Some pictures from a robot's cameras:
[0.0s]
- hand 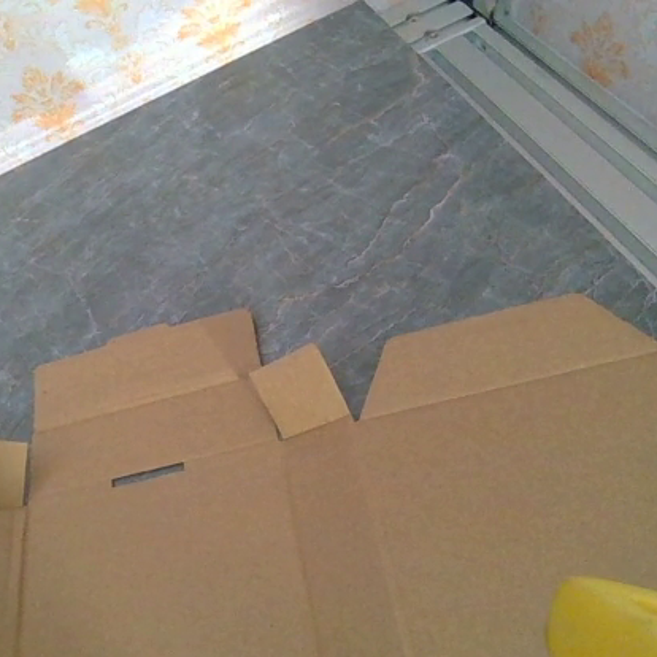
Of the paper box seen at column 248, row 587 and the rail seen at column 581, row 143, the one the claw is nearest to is the paper box.
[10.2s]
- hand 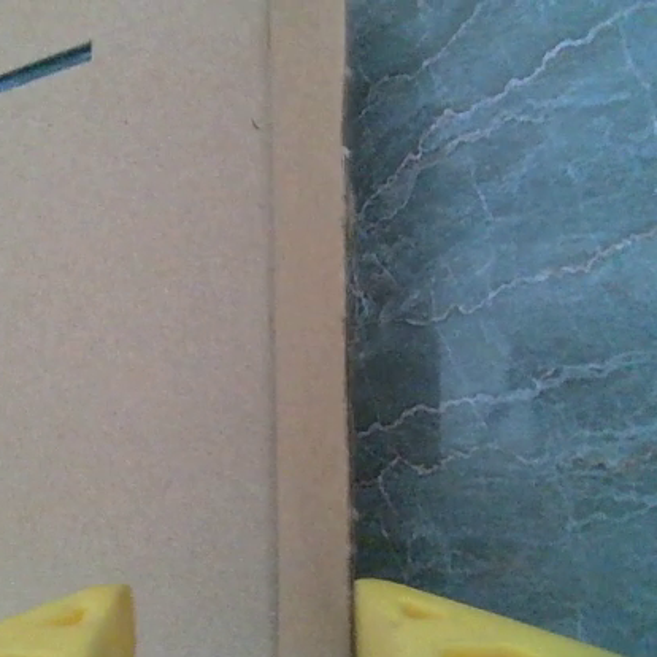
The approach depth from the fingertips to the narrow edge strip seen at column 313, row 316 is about 4.9cm.
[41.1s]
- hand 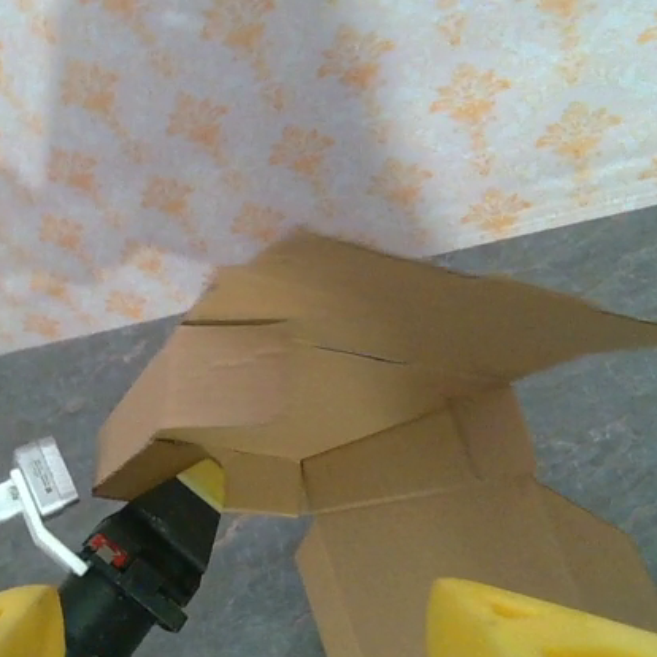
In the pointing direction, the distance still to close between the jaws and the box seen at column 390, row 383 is 16.4cm.
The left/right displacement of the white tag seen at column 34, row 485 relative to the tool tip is 11.2cm left.
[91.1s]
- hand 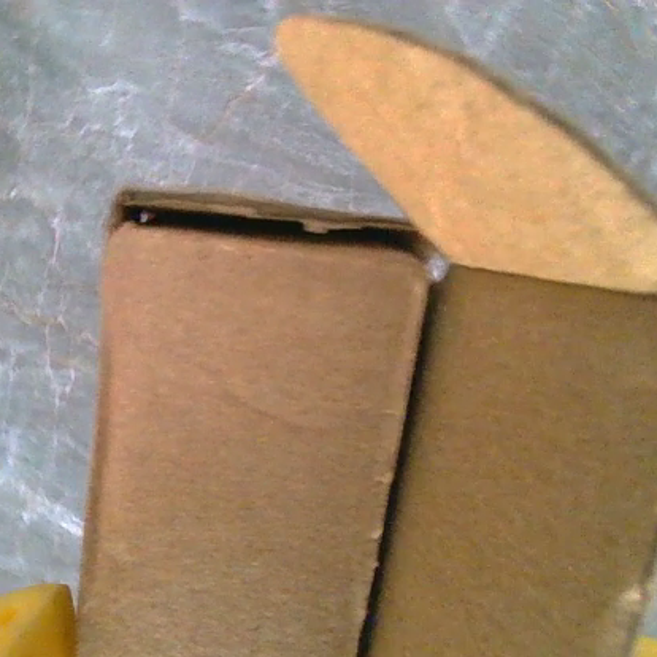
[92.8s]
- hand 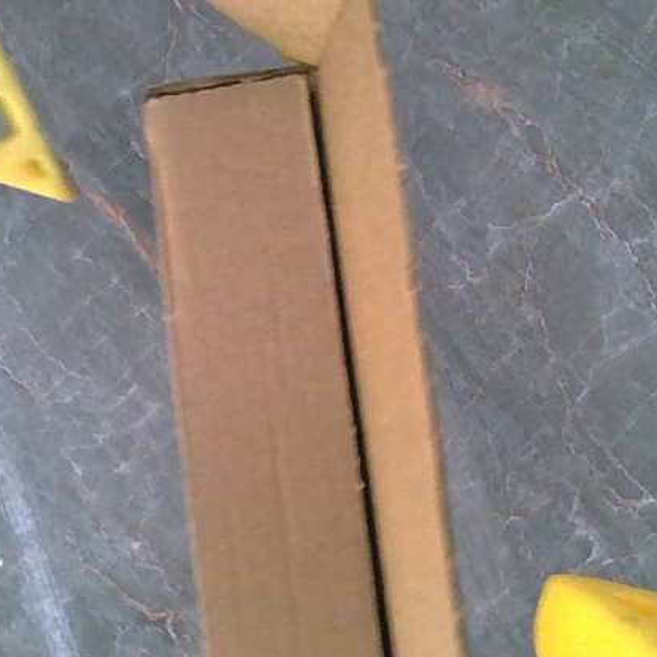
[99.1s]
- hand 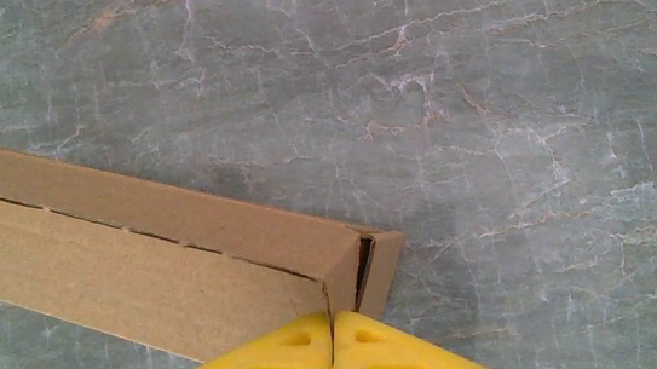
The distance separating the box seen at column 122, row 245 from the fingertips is 5.6cm.
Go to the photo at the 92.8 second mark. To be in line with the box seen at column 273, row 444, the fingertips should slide 0.8cm right.
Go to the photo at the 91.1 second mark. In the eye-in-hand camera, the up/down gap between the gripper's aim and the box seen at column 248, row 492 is 2.7cm up.
